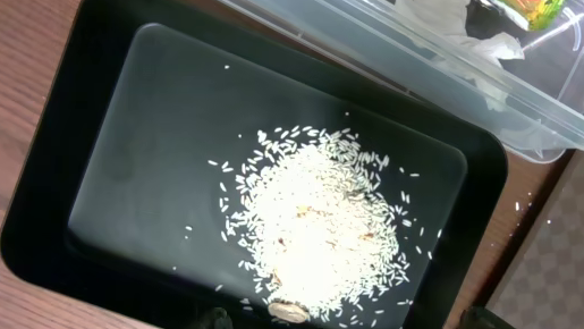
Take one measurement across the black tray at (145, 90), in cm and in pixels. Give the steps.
True size ≈ 27.4 cm
Edge pixels: (42, 120), (466, 269)
Size in pixels = √((466 − 42)² + (269 − 120)²) = 449 px
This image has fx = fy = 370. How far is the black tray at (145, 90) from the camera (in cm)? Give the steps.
Distance = focal length × true size / size in pixels = 370 × 27.4 / 449 = 22.6 cm
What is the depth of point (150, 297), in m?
0.247
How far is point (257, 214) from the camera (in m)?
0.259
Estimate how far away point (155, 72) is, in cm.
24.7
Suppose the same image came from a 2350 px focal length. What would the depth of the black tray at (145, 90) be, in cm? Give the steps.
Distance = focal length × true size / size in pixels = 2350 × 27.4 / 449 = 143.4 cm
